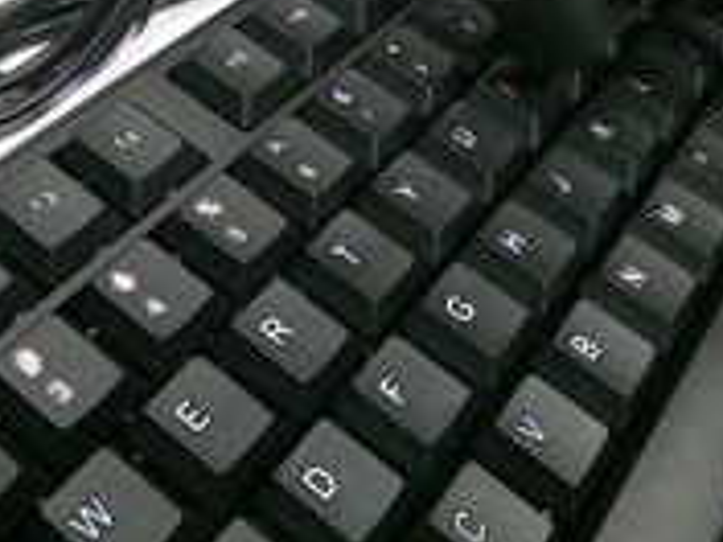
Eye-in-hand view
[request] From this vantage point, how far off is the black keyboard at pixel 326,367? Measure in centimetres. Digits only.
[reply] 13.1
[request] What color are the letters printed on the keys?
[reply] White
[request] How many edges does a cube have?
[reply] Twelve
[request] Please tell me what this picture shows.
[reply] It shows a slanted close-up of a black keyboard with white lettering, with a blurry dark object over the keys near the top and dark cable in the corner.
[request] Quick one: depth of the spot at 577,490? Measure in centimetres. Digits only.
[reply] 13.3
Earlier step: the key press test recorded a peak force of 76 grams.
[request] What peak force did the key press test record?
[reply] 76 grams
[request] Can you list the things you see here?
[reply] There is a black keyboard, some coiled dark cable in the upper left corner, and a blurry dark object near the top.
